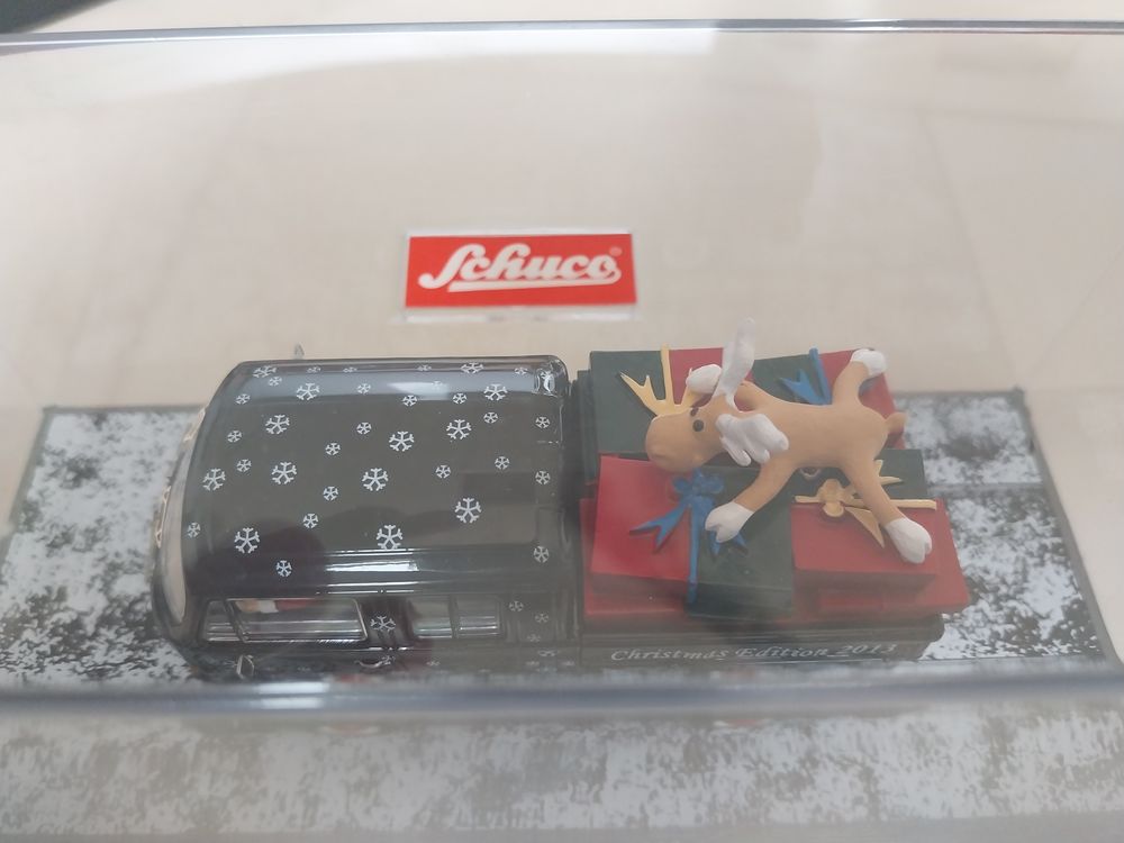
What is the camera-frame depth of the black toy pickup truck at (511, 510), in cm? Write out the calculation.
Opposite edges: (154, 536), (949, 515)
Physical size parallel to the image plane ≈ 11.0 cm
Size in the image = sqrt((949 - 154)^2 + (536 - 515)^2) = 795 px
Focal length ≈ 840 px
Depth = focal length * physical size / size in the image = 840 * 11.0 / 795 = 11.6 cm
